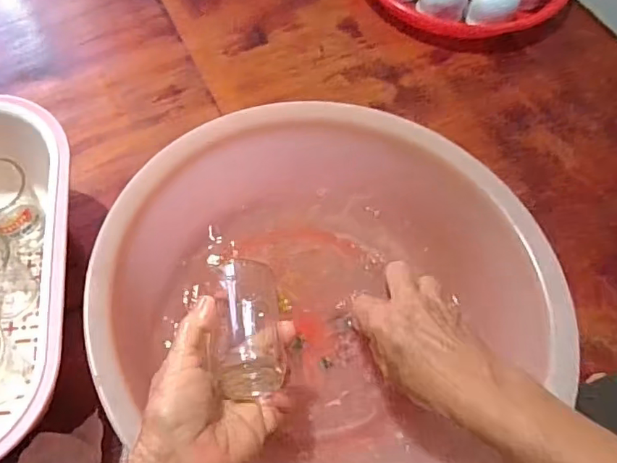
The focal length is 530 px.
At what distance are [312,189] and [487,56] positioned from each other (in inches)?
11.14

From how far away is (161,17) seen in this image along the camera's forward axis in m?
0.63

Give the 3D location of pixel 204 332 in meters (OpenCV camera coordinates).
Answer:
(-0.068, 0.065, 0.329)

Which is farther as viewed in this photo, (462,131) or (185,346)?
(462,131)

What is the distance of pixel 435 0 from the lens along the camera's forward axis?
2.182 feet

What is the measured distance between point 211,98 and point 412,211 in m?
0.25

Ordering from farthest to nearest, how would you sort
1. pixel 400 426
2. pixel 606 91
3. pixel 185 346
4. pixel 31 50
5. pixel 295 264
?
pixel 606 91 → pixel 31 50 → pixel 295 264 → pixel 400 426 → pixel 185 346

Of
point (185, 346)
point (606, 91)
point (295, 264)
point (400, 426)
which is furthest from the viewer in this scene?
point (606, 91)

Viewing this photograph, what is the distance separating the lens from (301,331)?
18.43 inches

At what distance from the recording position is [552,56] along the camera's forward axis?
67.3 cm

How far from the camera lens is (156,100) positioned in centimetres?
57.0

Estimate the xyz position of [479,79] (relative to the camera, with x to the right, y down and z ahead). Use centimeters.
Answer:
(17.9, -16.7, 63.4)

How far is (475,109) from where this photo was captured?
0.62 meters

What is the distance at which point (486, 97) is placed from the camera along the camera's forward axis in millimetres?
625

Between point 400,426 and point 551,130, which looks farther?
point 551,130

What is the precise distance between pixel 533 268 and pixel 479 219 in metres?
0.06

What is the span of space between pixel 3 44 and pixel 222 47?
0.867 feet

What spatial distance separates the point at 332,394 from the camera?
0.45 metres

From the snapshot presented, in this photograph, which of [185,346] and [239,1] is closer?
[185,346]

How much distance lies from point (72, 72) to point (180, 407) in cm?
45.4

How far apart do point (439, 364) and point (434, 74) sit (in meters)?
0.39

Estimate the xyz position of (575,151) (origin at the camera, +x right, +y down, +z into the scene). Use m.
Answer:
(0.260, -0.081, 0.604)

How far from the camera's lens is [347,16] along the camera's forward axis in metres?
0.67
